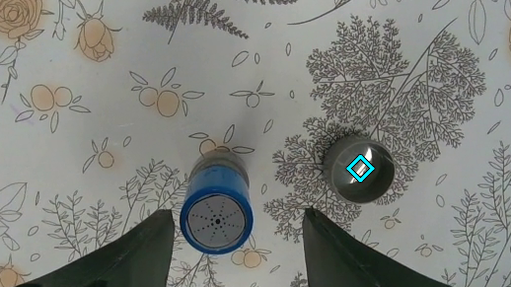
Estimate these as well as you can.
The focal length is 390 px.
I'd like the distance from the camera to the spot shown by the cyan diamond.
about 19.9cm
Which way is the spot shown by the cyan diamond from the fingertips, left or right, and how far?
right: 6.2cm
